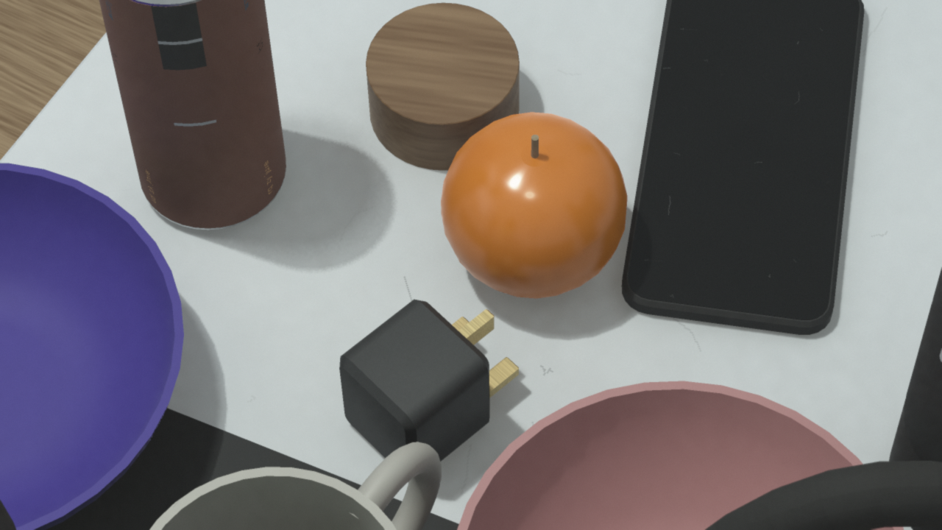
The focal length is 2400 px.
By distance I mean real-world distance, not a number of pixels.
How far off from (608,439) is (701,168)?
0.134m

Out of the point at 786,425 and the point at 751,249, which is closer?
the point at 786,425

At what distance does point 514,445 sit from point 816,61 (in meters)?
0.221

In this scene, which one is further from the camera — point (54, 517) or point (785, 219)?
point (785, 219)

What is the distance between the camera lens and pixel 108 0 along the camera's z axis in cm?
76.0

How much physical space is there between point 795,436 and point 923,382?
0.150 feet

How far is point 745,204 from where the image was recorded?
0.851 m

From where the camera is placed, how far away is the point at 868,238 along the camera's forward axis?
33.56 inches

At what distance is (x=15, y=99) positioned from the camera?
1.793 metres

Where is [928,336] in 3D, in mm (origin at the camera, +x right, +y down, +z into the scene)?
(137, 22, 722)

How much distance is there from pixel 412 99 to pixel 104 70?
12.5 cm

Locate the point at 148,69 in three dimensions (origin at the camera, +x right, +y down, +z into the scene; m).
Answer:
(-0.105, -0.063, 0.779)

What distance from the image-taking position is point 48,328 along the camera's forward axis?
831 mm

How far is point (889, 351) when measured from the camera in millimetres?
827

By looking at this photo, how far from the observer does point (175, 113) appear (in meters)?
0.796

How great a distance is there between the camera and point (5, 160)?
2.875ft

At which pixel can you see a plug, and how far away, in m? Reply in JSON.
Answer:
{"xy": [422, 380], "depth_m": 0.775}

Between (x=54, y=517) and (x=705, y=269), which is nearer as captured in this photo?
(x=54, y=517)
